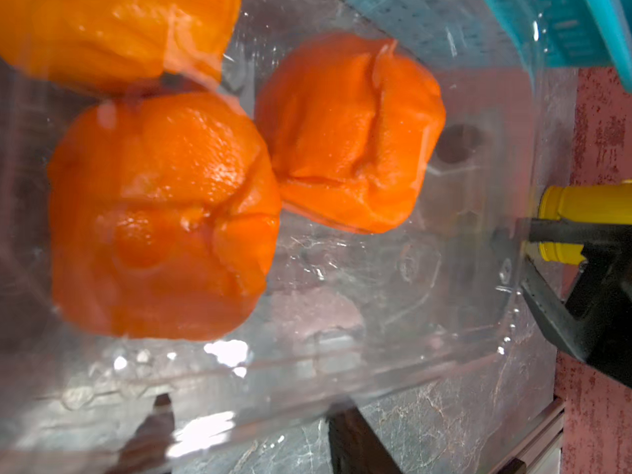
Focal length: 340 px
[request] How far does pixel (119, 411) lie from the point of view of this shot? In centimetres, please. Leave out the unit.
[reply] 11.9
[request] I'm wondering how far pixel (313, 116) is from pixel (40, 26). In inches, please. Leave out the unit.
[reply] 3.1
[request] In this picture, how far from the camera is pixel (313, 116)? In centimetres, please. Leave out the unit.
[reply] 11.5
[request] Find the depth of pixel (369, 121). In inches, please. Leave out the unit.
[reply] 4.7
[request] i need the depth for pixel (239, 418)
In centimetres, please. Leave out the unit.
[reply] 16.6
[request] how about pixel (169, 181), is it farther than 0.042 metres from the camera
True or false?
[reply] true
